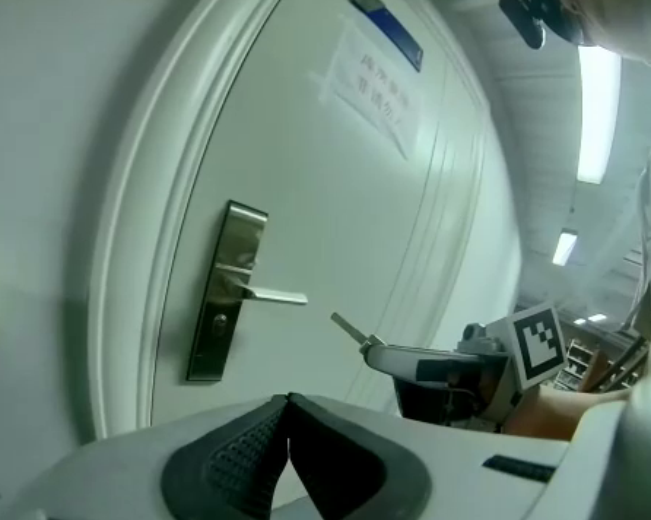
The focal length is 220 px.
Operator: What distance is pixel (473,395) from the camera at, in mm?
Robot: Approx. 169 mm
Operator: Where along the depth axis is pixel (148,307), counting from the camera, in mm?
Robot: Approx. 258 mm
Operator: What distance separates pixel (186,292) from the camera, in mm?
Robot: Approx. 299 mm
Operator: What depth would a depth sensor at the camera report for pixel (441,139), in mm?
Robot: Approx. 686 mm
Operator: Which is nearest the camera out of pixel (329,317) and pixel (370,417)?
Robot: Pixel (370,417)
